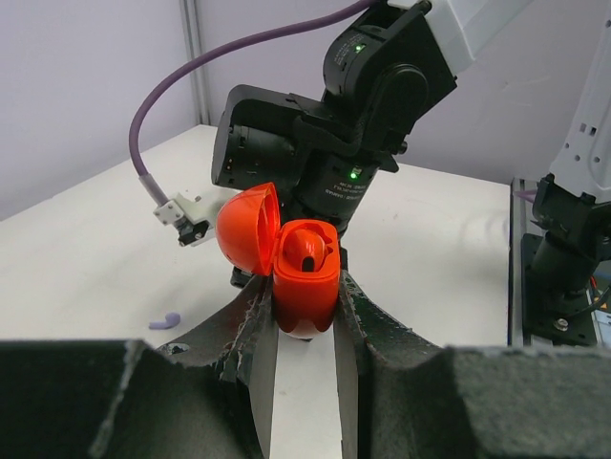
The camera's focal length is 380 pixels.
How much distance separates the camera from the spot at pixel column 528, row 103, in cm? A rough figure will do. Approximately 65 cm.
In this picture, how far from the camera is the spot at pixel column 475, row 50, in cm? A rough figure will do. About 24 cm from the camera.
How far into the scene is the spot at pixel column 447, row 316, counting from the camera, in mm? Estimated at 423 mm.
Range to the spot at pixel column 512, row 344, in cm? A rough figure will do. 40 cm or so.
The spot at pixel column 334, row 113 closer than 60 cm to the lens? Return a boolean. True
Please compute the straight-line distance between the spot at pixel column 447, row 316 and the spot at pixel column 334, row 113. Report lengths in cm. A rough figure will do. About 28 cm, straight-line.
